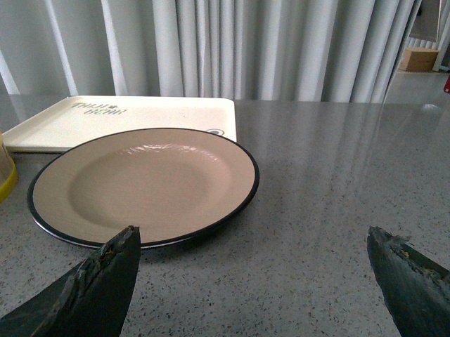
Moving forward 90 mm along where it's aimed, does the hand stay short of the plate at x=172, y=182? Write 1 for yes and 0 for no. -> 1
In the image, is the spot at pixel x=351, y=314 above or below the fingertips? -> Below
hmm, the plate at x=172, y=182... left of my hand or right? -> Left
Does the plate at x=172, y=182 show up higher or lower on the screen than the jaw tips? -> Higher
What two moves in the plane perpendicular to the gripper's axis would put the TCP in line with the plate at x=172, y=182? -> 71 mm left, 109 mm down
